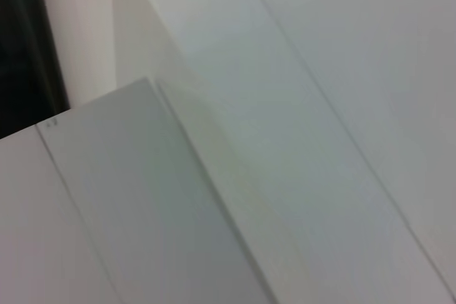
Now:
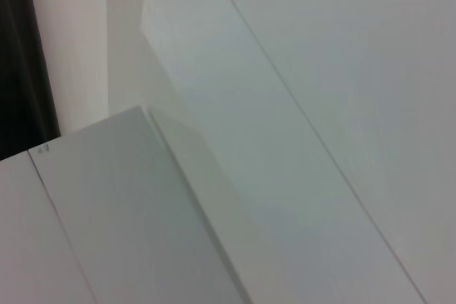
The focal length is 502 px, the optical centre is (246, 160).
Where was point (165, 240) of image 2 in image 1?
[175, 213]
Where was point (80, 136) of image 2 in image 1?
[88, 109]
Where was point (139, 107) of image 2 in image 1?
[146, 78]
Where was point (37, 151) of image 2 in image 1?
[44, 125]
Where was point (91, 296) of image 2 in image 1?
[103, 268]
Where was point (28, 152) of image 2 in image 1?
[36, 127]
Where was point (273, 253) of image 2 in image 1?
[284, 226]
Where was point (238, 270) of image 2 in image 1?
[249, 242]
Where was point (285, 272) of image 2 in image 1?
[296, 245]
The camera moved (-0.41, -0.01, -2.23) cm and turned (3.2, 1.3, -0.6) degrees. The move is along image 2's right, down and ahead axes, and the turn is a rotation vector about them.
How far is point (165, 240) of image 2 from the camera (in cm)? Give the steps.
In image 1: (175, 213)
Lens distortion: small
Corrected for the turn = (175, 213) rotated by (-3.2, -1.3, 0.6) degrees = (162, 241)
Disparity in x = 162 - 165 = -3 px, too small to triangulate
Depth: about 145.5 cm
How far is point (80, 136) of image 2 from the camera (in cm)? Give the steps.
In image 1: (88, 109)
Lens distortion: small
Corrected for the turn = (88, 109) rotated by (-3.2, -1.3, 0.6) degrees = (76, 135)
Disparity in x = 76 - 80 = -4 px, too small to triangulate
Depth: about 153.7 cm
